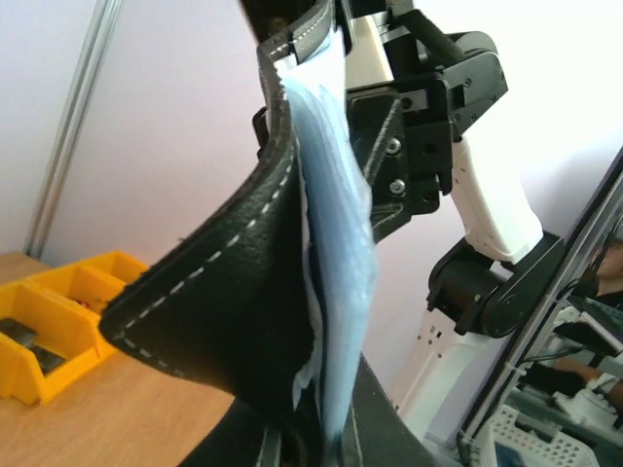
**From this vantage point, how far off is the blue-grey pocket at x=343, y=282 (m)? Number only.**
0.062

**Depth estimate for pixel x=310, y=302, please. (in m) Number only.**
0.066

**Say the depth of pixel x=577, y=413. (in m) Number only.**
1.160

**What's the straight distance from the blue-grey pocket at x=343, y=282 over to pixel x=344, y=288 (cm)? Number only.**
0.1

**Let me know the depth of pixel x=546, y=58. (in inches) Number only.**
25.7

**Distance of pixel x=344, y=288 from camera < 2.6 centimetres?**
No

